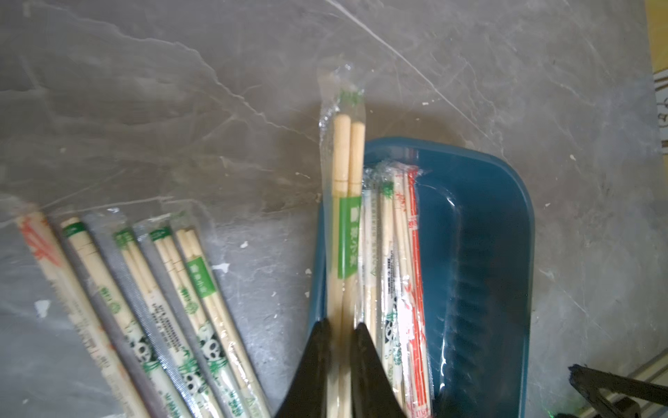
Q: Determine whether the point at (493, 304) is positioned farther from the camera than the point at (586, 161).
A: Nope
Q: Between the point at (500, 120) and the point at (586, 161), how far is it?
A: Around 13.9 cm
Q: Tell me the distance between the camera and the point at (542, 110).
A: Around 26.3 cm
